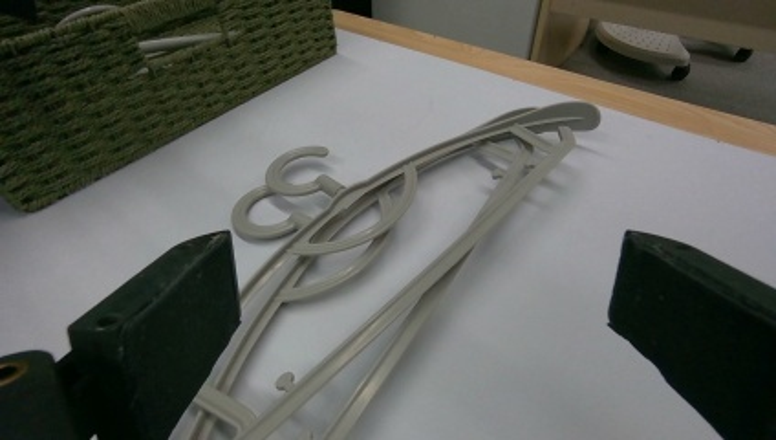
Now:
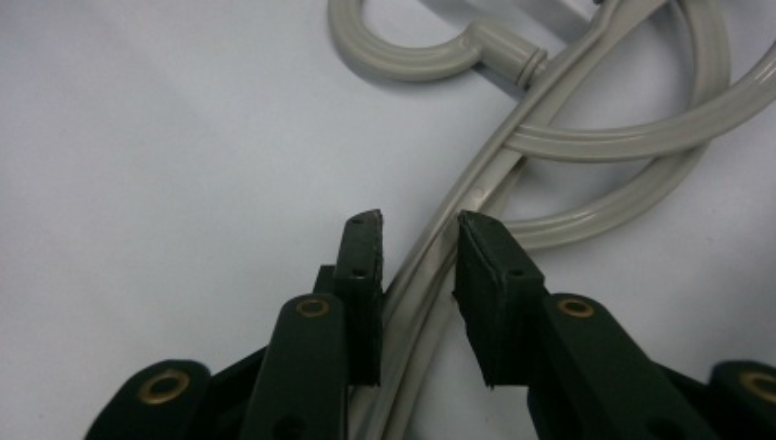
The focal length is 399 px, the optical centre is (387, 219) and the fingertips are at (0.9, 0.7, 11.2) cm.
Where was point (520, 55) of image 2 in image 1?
[308, 223]
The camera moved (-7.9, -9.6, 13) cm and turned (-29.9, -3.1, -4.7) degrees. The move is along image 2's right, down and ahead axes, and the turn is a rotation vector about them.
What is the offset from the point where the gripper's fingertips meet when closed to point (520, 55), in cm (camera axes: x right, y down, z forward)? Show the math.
Same point in image 1: (308, 223)
Lens distortion: small
With the camera's turn undone = (308, 223) rotated by (29.9, 3.1, 4.7) degrees = (330, -11)
Parallax in x = 330 − 520 = -190 px
Pixels from centre = 330 − 387 = -57 px
Depth = (focal length × move right − pixels from centre × move ahead) / parallax = (399 × (-7.9) − (-57) × 13) / (-190) = (-3152.1 − (-741)) / (-190) = -2411.1 / (-190) = 12.7 cm
Right of the camera = (x − centre x) × depth / focal length = (520 − 387) × 12.7 / 399 = 4.2 cm
Down from the camera = (y − centre y) × depth / focal length = (55 − 219) × 12.7 / 399 = -5.2 cm
Offset = (right, down, depth) − fingertips = (4.2, -5.2, 12.7) − (0.9, 0.7, 11.2) = (3.3, -5.9, 1.5) cm
Would closing now pinch that exact spot? no
